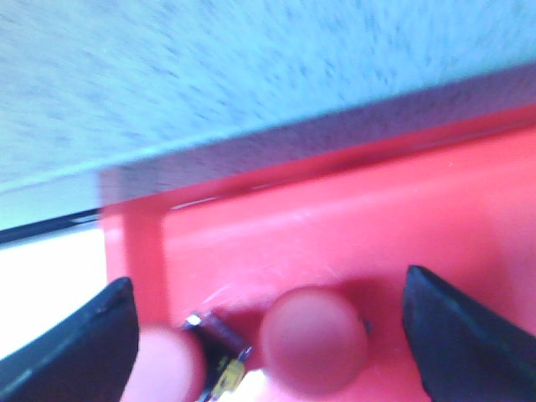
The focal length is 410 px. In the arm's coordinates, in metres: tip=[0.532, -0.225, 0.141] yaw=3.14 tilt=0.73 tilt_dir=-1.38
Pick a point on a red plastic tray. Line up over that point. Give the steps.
Red plastic tray: pixel (449, 209)
Where the gripper would land: (292, 312)
Offset right in the picture ≈ 0.076 m
Offset up in the picture ≈ 0.055 m
Picture right, in the arm's axes = (cos(yaw), sin(yaw)) = (cos(3.14), sin(3.14)) = (-1.000, 0.002)
Picture up, in the arm's axes = (-sin(yaw), cos(yaw)) = (-0.002, -1.000)
Move = offset right * picture right + offset up * picture up = 0.076 * (-1.000, 0.002) + 0.055 * (-0.002, -1.000) = (-0.076, -0.055) m
Goal = tip + move = (0.532, -0.225) + (-0.076, -0.055) = (0.456, -0.280) m
Length of the move = sqrt((-0.076)^2 + (-0.055)^2) = 0.094 m
Lined up to begin with (within 0.02 m)? 0.094 >= 0.02, so no
